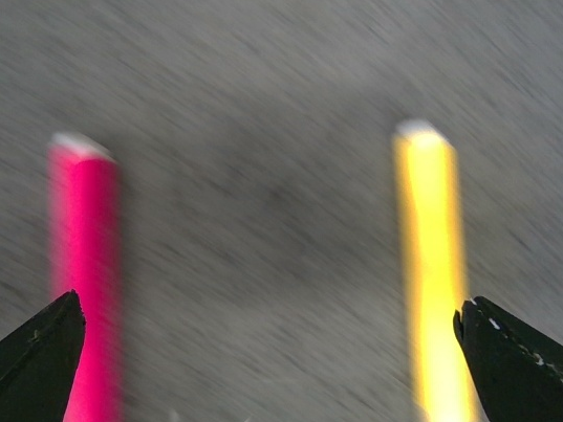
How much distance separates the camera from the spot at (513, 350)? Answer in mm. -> The distance between the lens and the spot at (513, 350) is 96 millimetres.
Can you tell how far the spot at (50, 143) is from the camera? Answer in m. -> Measured from the camera, the spot at (50, 143) is 0.251 metres away.
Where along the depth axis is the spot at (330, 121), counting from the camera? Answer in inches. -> The spot at (330, 121) appears at a camera distance of 10.3 inches.
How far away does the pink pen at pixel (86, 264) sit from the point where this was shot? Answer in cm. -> The pink pen at pixel (86, 264) is at a depth of 24.1 centimetres.
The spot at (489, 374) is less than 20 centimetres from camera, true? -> Yep.
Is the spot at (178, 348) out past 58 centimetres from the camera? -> Nope.
